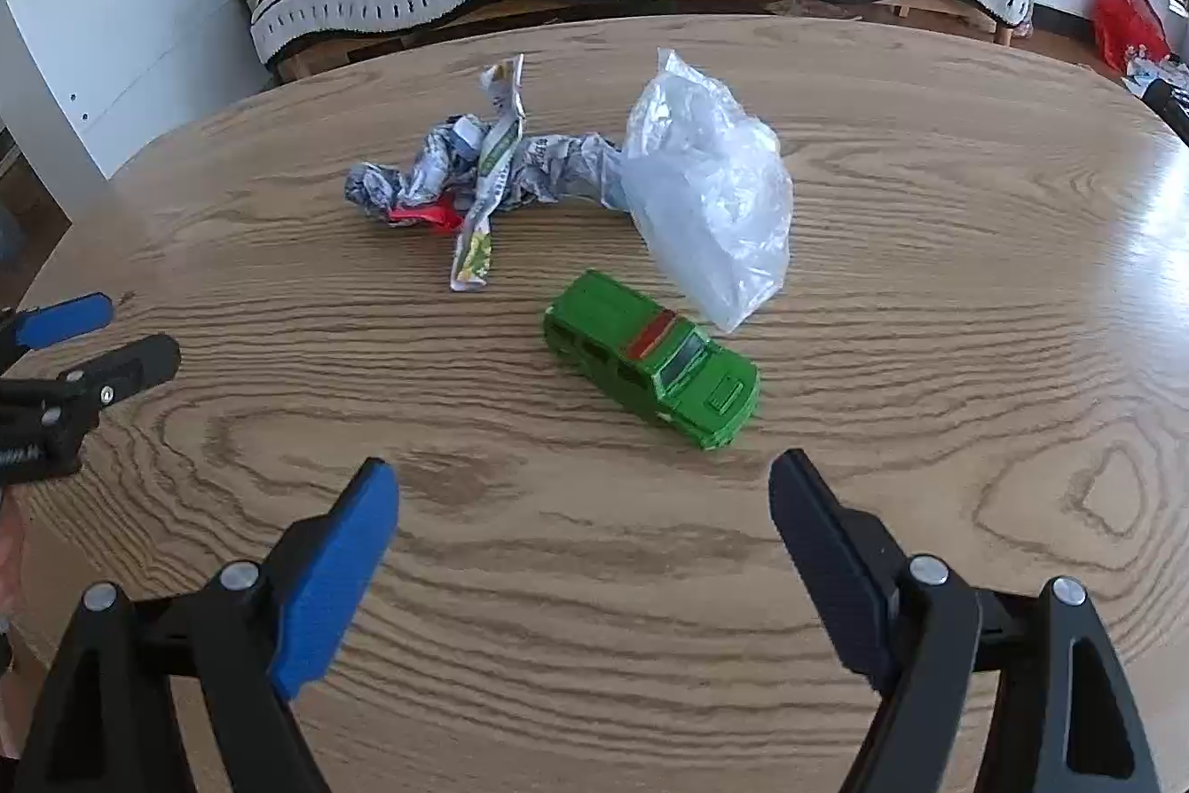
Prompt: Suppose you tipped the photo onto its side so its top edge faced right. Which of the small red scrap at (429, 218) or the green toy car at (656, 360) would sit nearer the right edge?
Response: the small red scrap

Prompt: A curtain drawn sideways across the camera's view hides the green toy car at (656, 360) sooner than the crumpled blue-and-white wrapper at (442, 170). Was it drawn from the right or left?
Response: right

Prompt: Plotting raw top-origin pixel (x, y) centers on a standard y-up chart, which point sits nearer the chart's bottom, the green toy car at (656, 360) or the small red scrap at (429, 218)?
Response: the small red scrap

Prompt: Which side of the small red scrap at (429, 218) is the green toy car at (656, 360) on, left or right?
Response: right

